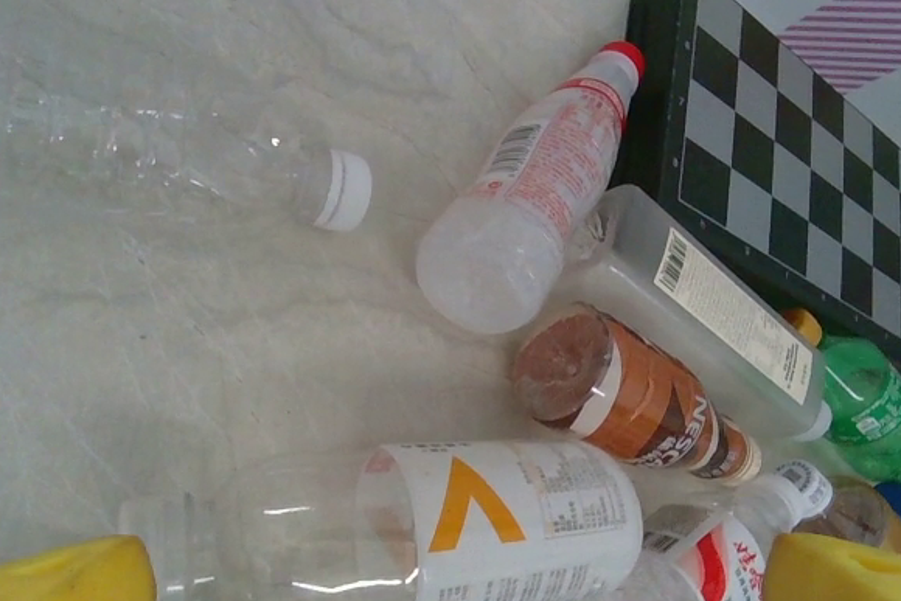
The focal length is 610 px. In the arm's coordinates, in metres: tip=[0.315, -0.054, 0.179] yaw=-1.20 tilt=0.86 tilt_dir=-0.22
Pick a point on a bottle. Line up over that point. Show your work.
Bottle: at (490, 257)
Spot straight below the gripper: (227, 516)
Gap right in the picture ≈ 0.077 m
Gap up in the picture ≈ 0.095 m
Picture right, in the arm's axes = (cos(yaw), sin(yaw)) = (cos(-1.20), sin(-1.20)) = (0.362, -0.932)
Picture up, in the arm's axes = (-sin(yaw), cos(yaw)) = (0.932, 0.362)
Move = gap right * picture right + gap up * picture up = 0.077 * (0.362, -0.932) + 0.095 * (0.932, 0.362) = (0.116, -0.037) m
New position = tip + move = (0.315, -0.054) + (0.116, -0.037) = (0.431, -0.091) m
Distance to move = sqrt(0.116^2 + (-0.037)^2) = 0.122 m
Lined up already (within 0.02 m)? 0.122 >= 0.02, so no
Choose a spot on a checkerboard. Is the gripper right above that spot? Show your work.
Checkerboard: at (743, 142)
Spot straight below the gripper: (227, 516)
Gap right in the picture ≈ 0.271 m
Gap up in the picture ≈ 0.209 m
Picture right, in the arm's axes = (cos(yaw), sin(yaw)) = (cos(-1.20), sin(-1.20)) = (0.362, -0.932)
Picture up, in the arm's axes = (-sin(yaw), cos(yaw)) = (0.932, 0.362)
Move = gap right * picture right + gap up * picture up = 0.271 * (0.362, -0.932) + 0.209 * (0.932, 0.362) = (0.293, -0.177) m
New position = tip + move = (0.315, -0.054) + (0.293, -0.177) = (0.608, -0.231) m
Distance to move = sqrt(0.293^2 + (-0.177)^2) = 0.342 m
Lined up (within 0.02 m)? 0.342 >= 0.02, so no
